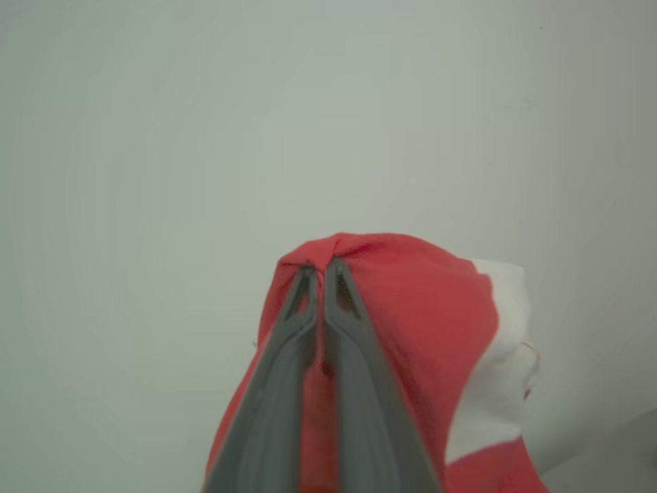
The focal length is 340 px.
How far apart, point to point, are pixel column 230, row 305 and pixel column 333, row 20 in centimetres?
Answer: About 41.6 centimeters.
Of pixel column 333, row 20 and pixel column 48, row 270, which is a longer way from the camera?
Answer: Pixel column 333, row 20.
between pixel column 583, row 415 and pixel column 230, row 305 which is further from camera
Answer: Pixel column 583, row 415.
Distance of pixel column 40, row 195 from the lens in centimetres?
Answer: About 33.3 centimeters.
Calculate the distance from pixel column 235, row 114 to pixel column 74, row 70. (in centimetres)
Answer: About 18.5 centimeters.
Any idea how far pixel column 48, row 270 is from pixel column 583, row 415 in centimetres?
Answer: About 91.6 centimeters.
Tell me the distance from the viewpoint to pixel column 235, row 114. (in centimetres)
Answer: About 41.2 centimeters.
